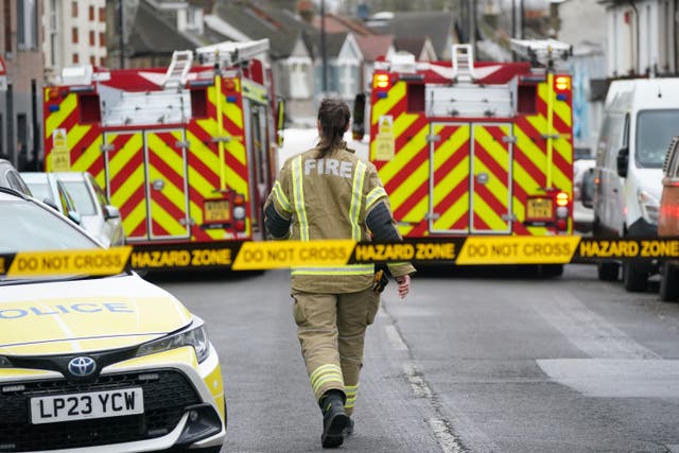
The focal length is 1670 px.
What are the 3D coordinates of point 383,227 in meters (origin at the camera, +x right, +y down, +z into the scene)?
(0.23, 0.01, 8.79)

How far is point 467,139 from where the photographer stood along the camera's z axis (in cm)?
2127

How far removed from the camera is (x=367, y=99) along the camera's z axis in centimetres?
2305

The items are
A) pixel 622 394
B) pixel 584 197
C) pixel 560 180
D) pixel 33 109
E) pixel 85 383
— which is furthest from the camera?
pixel 33 109

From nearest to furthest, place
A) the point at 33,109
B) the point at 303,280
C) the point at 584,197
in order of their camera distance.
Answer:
the point at 303,280, the point at 584,197, the point at 33,109

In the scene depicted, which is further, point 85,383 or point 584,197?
point 584,197

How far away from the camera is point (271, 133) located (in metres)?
25.1

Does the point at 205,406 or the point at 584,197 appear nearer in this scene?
the point at 205,406

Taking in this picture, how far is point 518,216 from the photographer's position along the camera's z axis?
21234 mm

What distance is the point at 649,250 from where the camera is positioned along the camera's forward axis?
29.2ft

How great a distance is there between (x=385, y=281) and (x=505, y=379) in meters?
2.93

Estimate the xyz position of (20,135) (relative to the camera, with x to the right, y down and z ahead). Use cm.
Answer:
(-852, -244, 4472)

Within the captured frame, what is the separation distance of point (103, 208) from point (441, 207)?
4868mm

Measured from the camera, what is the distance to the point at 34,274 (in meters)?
8.21

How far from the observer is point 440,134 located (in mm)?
21312

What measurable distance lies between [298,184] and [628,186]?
11.6 meters

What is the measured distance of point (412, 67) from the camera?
21.4 metres

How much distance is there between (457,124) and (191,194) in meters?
3.55

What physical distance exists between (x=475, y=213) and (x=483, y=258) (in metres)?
12.5

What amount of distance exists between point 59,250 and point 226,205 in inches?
522

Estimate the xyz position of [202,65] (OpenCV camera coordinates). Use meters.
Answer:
(-1.84, -2.16, 22.39)

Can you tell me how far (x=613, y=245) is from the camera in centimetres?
890
